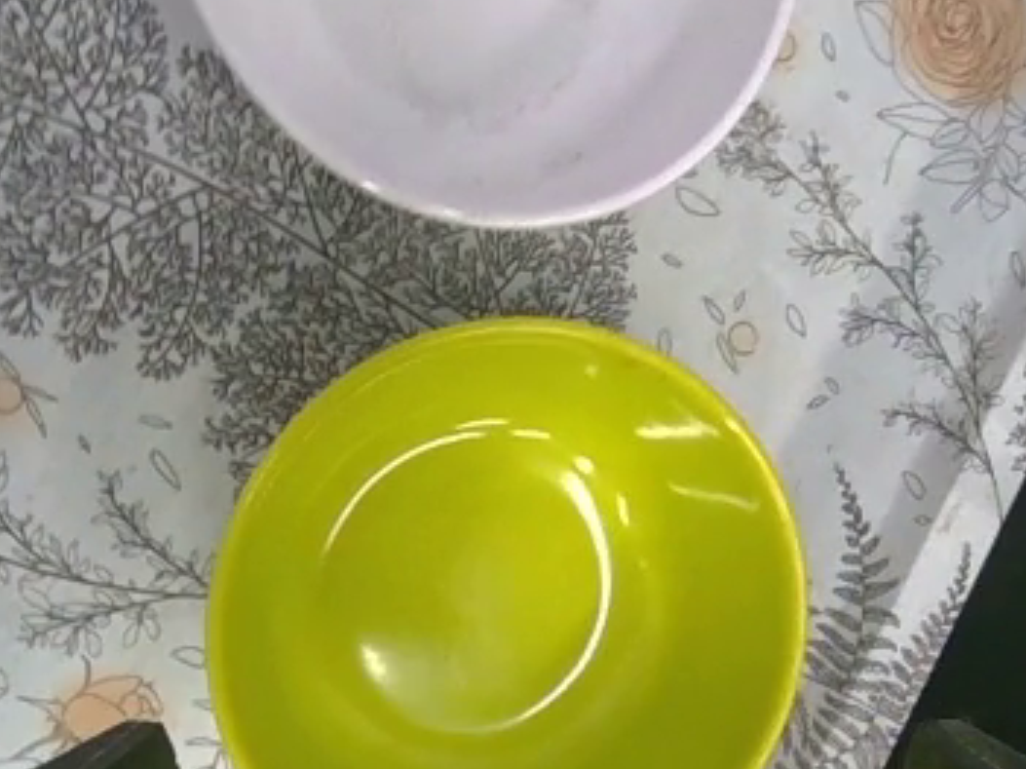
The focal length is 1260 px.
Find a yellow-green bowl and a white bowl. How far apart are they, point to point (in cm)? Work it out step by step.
Yellow-green bowl: pixel (504, 603), depth: about 27.3 cm
White bowl: pixel (495, 21), depth: about 25.9 cm
Difference across the image: about 12.1 cm
Depth difference = 27.3 - 25.9 = 1.4 cm
Distance = sqrt(difference across the image^2 + depth difference^2) = sqrt(12.1^2 + 1.4^2) = 12.2 cm
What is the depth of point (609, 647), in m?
0.279
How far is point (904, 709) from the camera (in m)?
0.319
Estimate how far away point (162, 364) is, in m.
0.251
